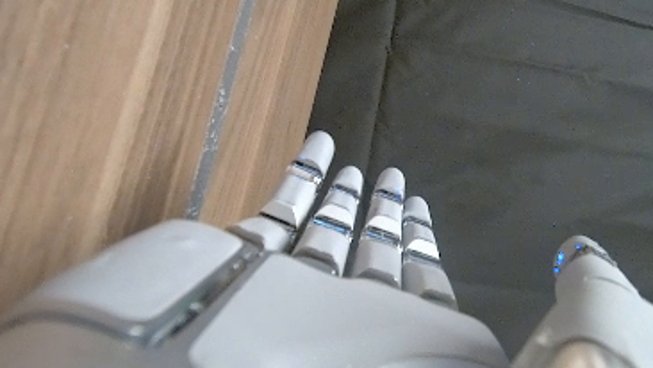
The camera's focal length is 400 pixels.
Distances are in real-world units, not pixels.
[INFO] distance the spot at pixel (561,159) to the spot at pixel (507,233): 0.123 m.
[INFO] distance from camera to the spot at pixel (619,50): 0.495 m.
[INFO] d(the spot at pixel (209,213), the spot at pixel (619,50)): 0.569 m.
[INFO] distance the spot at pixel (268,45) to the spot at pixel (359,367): 0.300 m.
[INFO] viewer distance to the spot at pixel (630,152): 0.491 m.
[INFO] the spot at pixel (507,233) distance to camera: 0.508 m.
